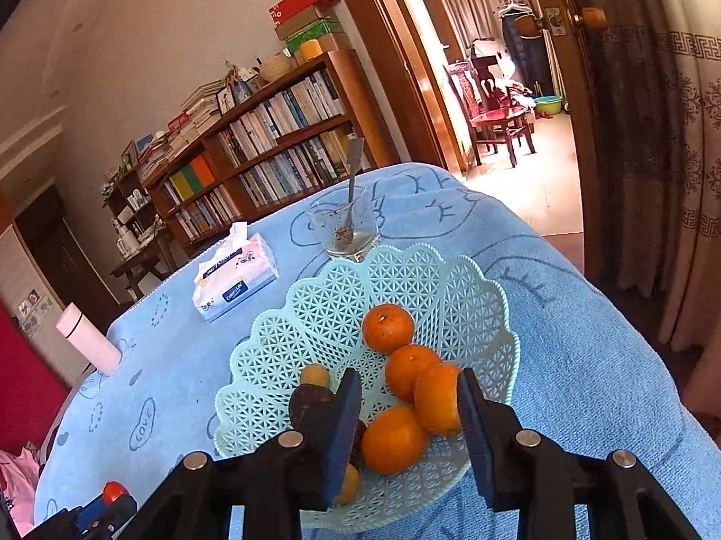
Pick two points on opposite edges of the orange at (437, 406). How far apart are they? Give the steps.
Real size: about 4.0 cm
Opposite edges: (437, 362), (437, 435)
Size in the image = 435 - 362 = 73 px
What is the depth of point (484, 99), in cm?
249.9
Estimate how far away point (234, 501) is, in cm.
6.3
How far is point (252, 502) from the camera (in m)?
0.05
